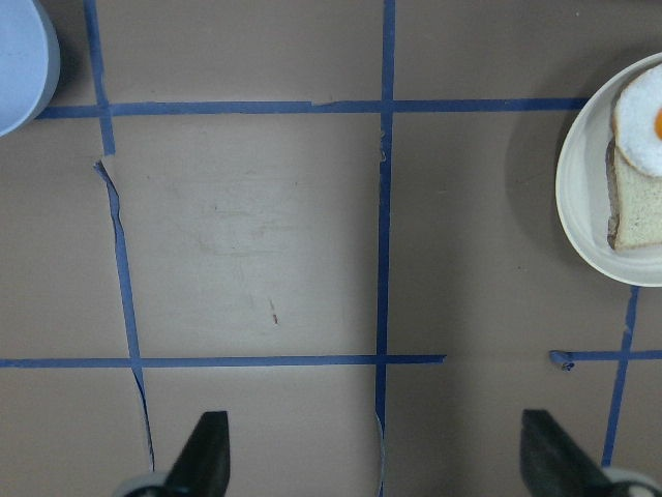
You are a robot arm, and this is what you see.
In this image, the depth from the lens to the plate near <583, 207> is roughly 42.0 cm.
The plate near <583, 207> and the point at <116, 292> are 43.0 cm apart.
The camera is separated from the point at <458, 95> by 40.4 cm.
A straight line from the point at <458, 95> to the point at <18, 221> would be 40.3 cm long.
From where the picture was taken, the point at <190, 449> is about 12.2 cm away.
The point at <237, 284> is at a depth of 44.7 cm.
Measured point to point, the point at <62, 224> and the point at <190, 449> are 37.9 cm apart.
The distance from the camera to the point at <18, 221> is 42.9 cm.
